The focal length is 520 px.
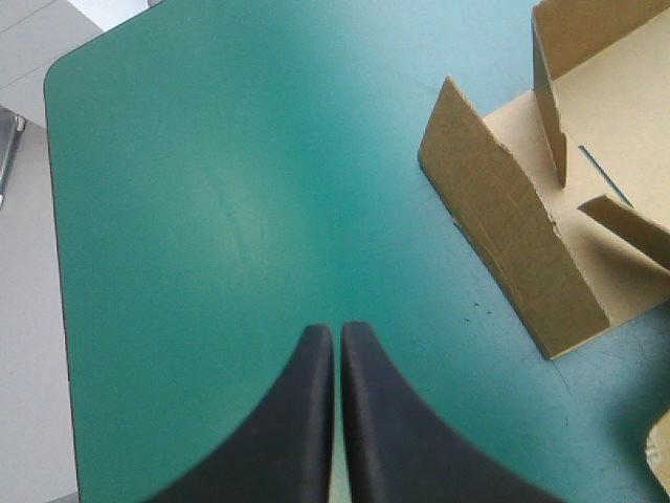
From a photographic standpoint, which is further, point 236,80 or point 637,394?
point 236,80

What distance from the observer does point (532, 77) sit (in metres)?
0.409

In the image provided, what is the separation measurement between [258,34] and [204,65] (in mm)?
63

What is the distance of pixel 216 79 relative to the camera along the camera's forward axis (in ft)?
1.686

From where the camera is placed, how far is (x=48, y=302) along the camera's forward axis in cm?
144.9

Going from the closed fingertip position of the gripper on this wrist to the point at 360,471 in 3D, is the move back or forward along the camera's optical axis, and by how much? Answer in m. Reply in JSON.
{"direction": "back", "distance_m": 0.048}

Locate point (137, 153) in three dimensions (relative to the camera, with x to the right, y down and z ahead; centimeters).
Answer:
(-19.3, -7.2, 52.0)

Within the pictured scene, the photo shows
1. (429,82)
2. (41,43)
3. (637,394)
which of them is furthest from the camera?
(41,43)

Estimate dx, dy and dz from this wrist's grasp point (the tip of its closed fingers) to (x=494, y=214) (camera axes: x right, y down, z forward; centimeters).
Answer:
(10.6, -3.9, 22.2)

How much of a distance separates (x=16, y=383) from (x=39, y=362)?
0.087m

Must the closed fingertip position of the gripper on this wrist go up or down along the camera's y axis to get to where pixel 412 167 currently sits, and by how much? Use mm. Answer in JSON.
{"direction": "up", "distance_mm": 79}

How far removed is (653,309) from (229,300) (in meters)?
0.311

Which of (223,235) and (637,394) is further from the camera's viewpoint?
(223,235)

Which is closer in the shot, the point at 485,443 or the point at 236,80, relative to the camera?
the point at 485,443

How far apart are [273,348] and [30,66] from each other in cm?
126.2

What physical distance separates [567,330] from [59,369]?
1395 millimetres

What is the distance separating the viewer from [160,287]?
466mm

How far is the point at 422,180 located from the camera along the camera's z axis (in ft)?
1.358

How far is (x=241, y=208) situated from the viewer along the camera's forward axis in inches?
18.20

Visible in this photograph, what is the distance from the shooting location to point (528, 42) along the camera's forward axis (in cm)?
41.9

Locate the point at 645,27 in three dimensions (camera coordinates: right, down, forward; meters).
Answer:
(0.232, -0.147, 0.387)

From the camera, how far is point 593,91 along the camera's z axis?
0.388 m

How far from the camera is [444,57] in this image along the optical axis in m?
0.439

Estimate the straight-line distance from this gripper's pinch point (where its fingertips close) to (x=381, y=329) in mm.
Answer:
278

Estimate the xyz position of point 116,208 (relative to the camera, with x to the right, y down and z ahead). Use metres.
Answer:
(-0.210, -0.017, 0.509)

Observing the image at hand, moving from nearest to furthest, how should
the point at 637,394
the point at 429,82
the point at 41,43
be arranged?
the point at 637,394 → the point at 429,82 → the point at 41,43

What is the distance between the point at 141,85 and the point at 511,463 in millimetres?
481
